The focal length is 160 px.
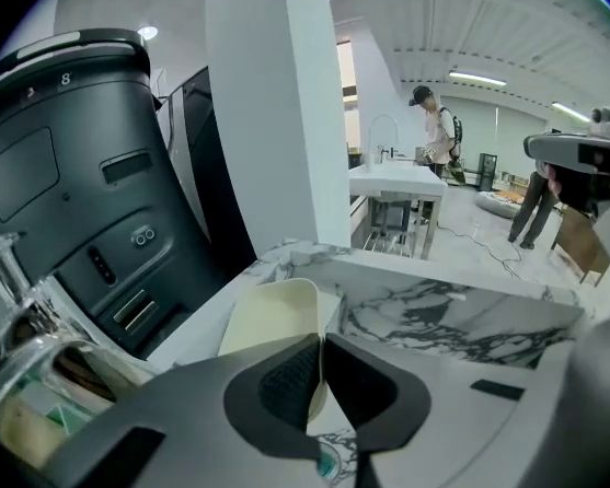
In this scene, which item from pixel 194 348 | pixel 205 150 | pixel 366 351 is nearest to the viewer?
pixel 366 351

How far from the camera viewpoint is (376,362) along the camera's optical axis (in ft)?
0.201

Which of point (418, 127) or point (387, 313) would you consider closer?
point (387, 313)

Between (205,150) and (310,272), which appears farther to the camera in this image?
(205,150)

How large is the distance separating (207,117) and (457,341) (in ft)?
2.787

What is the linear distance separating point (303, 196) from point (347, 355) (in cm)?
27.4

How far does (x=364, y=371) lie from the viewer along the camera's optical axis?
0.208 feet

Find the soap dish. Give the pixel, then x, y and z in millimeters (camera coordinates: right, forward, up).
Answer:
(269, 313), at (-33, 146, -64)

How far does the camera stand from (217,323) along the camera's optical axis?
0.146m

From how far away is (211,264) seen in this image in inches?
19.72

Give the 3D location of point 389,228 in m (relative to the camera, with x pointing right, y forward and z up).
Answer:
(0.810, 1.476, 0.159)

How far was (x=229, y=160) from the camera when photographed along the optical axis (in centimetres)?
37.4

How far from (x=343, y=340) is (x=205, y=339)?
133mm

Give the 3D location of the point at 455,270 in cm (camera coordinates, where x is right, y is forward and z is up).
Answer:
(15.7, 13.3, -2.7)

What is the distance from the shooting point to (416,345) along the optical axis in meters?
0.176

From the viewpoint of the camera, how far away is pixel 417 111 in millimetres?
3057

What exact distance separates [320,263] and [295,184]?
17.3cm

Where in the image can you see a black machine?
[78, 187]

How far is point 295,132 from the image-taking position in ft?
0.814
